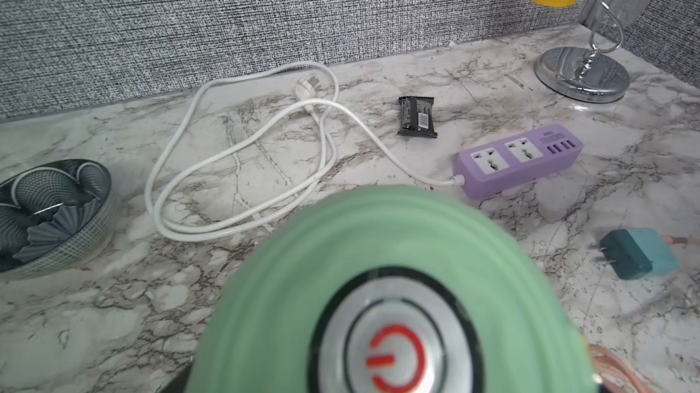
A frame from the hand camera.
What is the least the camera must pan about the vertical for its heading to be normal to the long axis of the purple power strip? 17 degrees.
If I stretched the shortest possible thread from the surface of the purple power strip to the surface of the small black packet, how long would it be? 6 cm.
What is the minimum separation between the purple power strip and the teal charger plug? 8 cm.
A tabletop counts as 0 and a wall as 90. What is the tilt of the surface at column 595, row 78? 3 degrees.
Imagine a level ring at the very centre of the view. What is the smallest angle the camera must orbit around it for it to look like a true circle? 37 degrees.
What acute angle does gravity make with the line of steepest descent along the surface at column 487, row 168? 88 degrees.
